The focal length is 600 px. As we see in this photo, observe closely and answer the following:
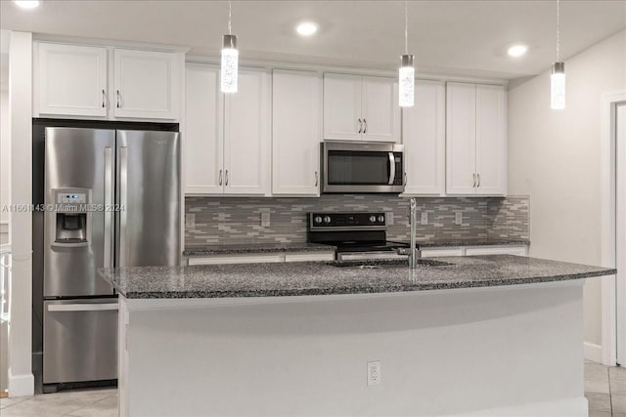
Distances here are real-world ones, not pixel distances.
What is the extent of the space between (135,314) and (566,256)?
12.2 ft

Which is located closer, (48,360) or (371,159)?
(48,360)

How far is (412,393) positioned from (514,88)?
3.53m

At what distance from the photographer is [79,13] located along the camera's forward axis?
12.3ft

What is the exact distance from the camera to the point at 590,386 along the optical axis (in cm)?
411

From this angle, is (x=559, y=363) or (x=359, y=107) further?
(x=359, y=107)

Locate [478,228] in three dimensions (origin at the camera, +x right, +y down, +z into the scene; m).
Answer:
(1.63, 0.19, 5.94)

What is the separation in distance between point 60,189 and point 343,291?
2384 mm

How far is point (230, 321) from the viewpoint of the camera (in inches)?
107

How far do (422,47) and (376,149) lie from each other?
0.93 metres

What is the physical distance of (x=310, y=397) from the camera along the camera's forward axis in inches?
113

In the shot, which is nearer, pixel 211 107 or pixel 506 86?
pixel 211 107

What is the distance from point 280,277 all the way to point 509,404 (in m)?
1.49

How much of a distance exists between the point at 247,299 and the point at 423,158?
10.2 feet

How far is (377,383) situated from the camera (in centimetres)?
297

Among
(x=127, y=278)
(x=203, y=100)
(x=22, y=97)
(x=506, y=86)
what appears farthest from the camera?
(x=506, y=86)

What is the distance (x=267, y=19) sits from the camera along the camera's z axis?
157 inches

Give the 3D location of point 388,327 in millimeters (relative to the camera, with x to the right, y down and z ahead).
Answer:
(374, 589, 2984)

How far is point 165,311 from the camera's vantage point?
102 inches

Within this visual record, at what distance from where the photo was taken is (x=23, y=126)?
399cm

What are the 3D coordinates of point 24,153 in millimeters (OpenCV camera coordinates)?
(-1902, -362, 3990)

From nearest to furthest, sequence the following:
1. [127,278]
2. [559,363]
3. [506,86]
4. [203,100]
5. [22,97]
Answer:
1. [127,278]
2. [559,363]
3. [22,97]
4. [203,100]
5. [506,86]

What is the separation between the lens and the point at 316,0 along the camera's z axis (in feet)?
12.4
